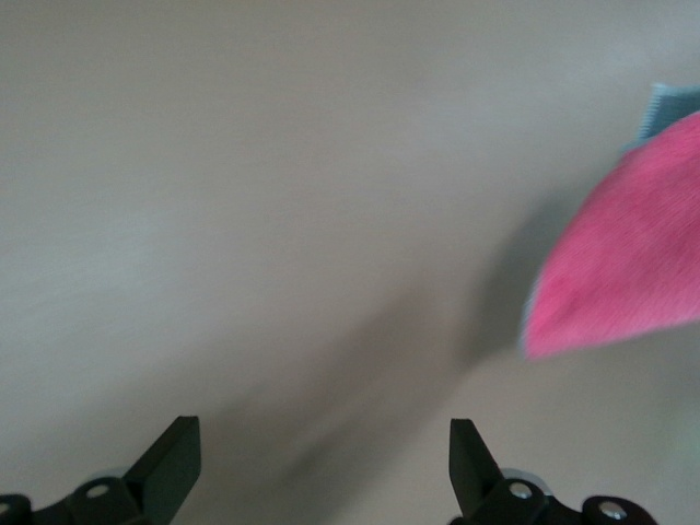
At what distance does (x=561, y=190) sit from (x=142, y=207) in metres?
0.392

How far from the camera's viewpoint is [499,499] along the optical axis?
0.332ft

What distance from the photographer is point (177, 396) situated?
0.260 m

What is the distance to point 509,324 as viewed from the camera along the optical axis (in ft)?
1.257

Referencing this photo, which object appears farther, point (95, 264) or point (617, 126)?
point (617, 126)

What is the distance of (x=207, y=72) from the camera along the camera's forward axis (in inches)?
11.70

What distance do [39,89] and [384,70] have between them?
0.818 ft

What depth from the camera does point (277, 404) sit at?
0.936ft

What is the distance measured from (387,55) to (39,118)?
0.866 ft

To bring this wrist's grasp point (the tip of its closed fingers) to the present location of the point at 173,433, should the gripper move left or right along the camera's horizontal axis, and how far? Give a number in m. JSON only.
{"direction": "left", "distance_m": 0.047}

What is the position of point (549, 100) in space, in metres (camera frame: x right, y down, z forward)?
(0.211, -0.180, 0.453)

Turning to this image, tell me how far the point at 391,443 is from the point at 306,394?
7.8cm

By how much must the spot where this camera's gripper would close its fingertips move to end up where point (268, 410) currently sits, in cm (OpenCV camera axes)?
(-4.6, 3.4, 11.8)

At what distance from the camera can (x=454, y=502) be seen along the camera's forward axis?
1.092 feet

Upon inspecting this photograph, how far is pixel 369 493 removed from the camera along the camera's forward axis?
0.997ft

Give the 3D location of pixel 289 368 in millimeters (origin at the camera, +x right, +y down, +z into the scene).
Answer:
(-44, 70, 292)

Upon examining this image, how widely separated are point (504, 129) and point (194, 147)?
11.53 inches

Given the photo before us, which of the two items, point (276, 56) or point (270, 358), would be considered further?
point (276, 56)

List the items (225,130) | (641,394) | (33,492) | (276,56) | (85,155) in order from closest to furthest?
(33,492)
(85,155)
(225,130)
(276,56)
(641,394)

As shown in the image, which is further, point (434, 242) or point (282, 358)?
point (434, 242)

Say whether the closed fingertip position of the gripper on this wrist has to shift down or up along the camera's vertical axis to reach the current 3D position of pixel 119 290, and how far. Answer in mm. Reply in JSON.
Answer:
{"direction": "up", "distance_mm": 48}

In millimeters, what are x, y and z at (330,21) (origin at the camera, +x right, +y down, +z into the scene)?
(-19, -203, 347)

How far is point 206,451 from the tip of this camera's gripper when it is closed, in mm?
138

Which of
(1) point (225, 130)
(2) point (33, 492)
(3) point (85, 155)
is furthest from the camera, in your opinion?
(1) point (225, 130)

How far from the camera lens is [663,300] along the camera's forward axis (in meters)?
0.242

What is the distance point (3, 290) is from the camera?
0.757 ft

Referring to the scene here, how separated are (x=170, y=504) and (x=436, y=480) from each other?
0.254 metres
